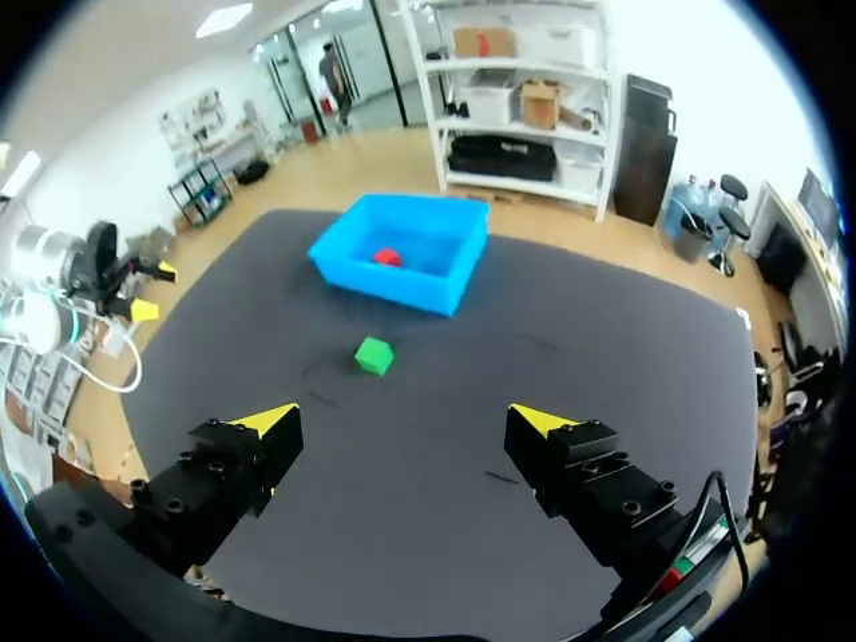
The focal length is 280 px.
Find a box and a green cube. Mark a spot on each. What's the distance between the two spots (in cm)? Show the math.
Box: pixel (389, 284), depth ≈ 36.8 cm
Green cube: pixel (372, 355), depth ≈ 31.9 cm
Gap in the image plane ≈ 8.7 cm
Depth gap = 36.8 − 31.9 = 4.9 cm
Total distance = √(gap in the image plane² + depth gap²) = √(8.7² + 4.9²) = 10.0 cm
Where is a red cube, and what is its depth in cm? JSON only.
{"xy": [389, 256], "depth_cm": 40.9}
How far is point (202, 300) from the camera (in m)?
0.500
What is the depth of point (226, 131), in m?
2.942
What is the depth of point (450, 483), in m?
0.242
